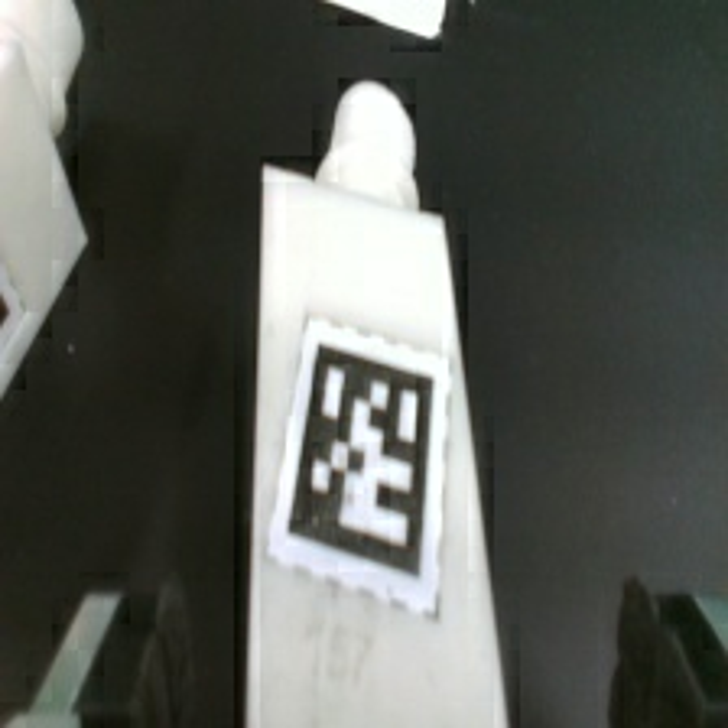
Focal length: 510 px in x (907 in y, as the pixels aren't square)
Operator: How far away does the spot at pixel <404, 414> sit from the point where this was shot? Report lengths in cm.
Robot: 8.3
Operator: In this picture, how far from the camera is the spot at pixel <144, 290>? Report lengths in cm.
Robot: 13.3
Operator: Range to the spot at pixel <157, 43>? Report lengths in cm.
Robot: 16.5
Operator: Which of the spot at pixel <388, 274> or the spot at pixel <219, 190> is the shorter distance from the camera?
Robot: spot at pixel <388, 274>
